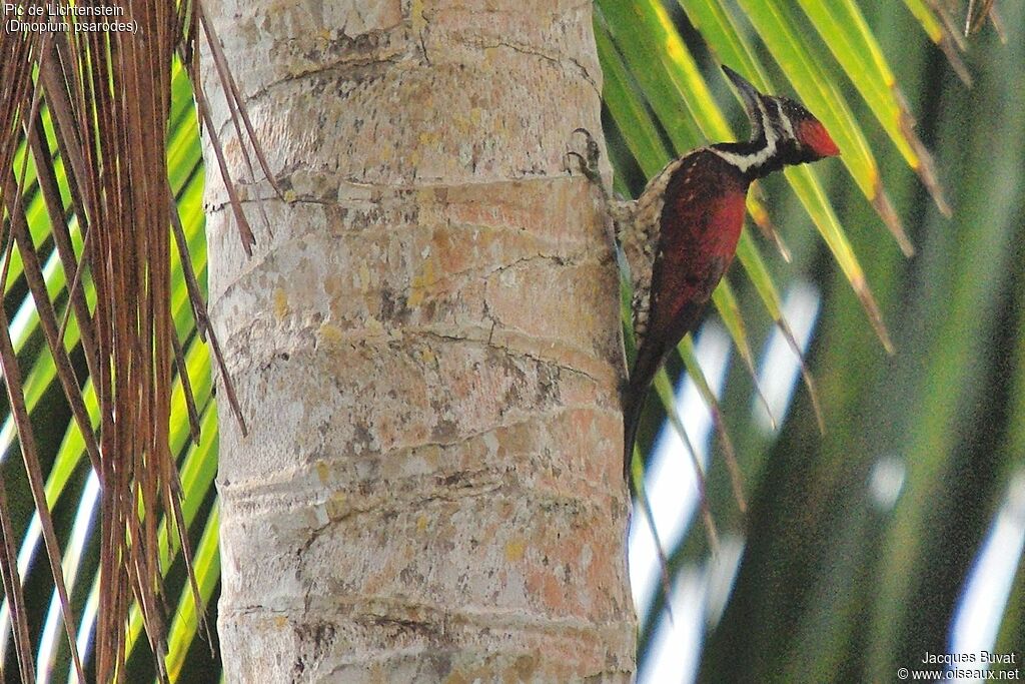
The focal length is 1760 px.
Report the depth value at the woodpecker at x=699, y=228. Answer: Looking through the camera, the woodpecker at x=699, y=228 is about 105.6 centimetres away.
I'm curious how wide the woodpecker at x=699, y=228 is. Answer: The woodpecker at x=699, y=228 is roughly 6.5 centimetres across.
